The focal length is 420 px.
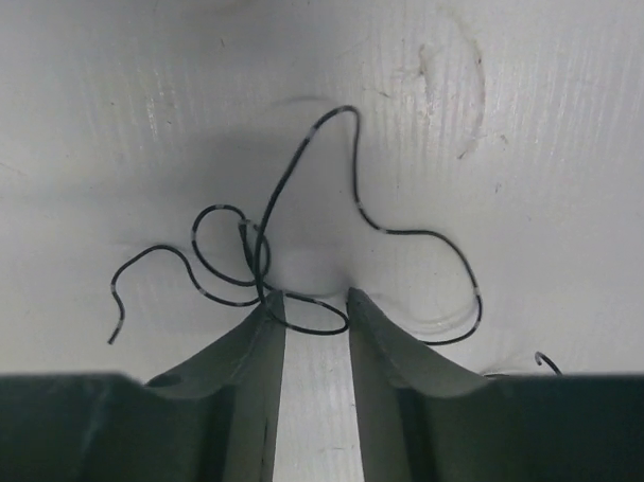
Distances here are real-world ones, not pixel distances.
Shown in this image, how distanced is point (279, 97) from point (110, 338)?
4.27 inches

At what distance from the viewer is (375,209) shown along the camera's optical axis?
0.138 meters

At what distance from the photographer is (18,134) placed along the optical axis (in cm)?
12.7

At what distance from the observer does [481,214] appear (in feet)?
0.458

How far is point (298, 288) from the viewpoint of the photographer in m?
0.148

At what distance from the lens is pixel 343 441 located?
175 millimetres

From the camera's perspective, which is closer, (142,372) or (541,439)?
(541,439)

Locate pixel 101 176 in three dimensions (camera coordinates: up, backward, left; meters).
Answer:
(0.021, -0.132, 0.071)

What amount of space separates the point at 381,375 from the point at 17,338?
0.149 meters

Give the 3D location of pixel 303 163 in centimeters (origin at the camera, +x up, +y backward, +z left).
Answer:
(2.5, -13.3, 0.6)

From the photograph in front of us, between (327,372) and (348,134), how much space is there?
9.1 cm

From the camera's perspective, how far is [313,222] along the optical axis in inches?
5.50

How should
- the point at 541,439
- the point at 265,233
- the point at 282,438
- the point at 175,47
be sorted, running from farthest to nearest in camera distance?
the point at 282,438 > the point at 265,233 > the point at 175,47 > the point at 541,439

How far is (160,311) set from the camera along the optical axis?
0.151 meters

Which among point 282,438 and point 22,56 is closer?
point 22,56

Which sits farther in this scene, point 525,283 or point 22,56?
point 525,283

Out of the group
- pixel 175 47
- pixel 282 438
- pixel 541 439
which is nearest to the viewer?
pixel 541 439

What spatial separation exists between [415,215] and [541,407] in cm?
11.1

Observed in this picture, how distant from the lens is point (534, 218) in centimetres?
14.1

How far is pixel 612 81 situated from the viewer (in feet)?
0.411

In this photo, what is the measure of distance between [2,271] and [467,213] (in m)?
0.163

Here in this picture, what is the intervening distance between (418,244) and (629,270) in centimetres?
7.9

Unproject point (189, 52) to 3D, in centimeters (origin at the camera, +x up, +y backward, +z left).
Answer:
(5.5, -12.0, 3.8)
